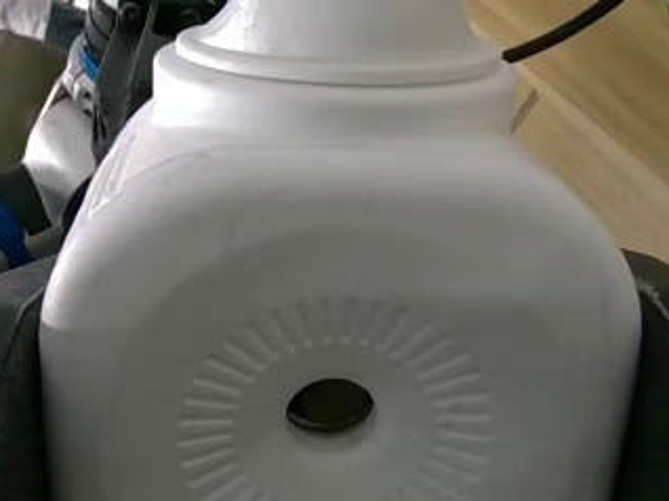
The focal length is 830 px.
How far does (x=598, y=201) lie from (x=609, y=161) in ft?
0.07

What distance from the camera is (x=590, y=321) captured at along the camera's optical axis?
3.04 inches

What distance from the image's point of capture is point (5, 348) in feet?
0.24

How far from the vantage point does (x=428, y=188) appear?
0.07 metres

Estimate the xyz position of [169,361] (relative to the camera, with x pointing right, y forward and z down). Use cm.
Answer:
(-1.5, 7.4, 1.0)

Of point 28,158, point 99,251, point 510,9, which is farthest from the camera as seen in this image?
point 510,9

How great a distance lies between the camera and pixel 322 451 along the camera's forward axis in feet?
0.27

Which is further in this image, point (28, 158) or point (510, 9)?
point (510, 9)

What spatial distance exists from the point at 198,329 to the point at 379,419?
0.068ft

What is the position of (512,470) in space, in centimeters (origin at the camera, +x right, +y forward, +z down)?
(1.7, 8.4, 2.1)

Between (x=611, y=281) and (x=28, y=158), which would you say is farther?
(x=28, y=158)

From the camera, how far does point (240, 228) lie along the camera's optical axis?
0.07 m

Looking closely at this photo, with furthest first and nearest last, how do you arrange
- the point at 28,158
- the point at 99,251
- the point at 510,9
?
the point at 510,9
the point at 28,158
the point at 99,251

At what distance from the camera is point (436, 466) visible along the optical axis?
8.4 cm

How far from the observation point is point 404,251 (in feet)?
0.24

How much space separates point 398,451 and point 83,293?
3.5cm

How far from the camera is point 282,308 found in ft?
0.24

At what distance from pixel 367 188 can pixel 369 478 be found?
0.103 feet

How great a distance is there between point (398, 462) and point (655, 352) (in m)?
0.03

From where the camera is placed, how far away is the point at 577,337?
0.255 feet

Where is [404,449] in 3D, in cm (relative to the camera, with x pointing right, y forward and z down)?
(0.7, 8.3, 1.9)
